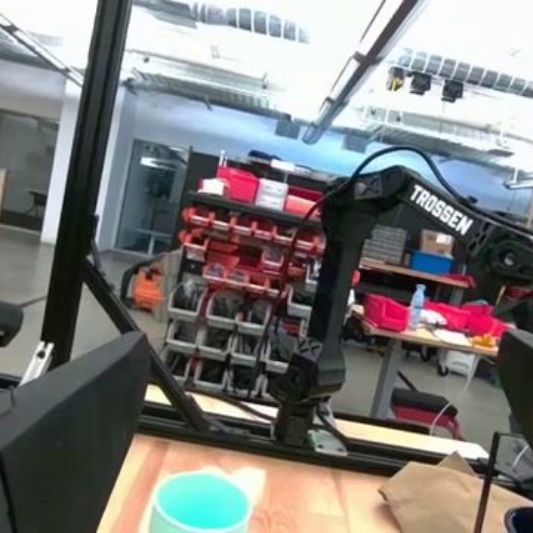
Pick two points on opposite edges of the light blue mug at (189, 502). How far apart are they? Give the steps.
Actual size ≈ 8.5 cm
Opposite edges: (153, 502), (250, 502)
Apparent size = 250 − 153 = 97 px
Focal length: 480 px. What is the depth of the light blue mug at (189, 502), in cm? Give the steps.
Distance from the camera = focal length × actual size / apparent size = 480 × 8.5 / 97 = 42.1 cm
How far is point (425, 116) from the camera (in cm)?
453.6
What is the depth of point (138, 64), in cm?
458.1
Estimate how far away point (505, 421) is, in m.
3.468
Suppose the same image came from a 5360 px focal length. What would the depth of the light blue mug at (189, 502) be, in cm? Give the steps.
Distance from the camera = focal length × actual size / apparent size = 5360 × 8.5 / 97 = 469.7 cm
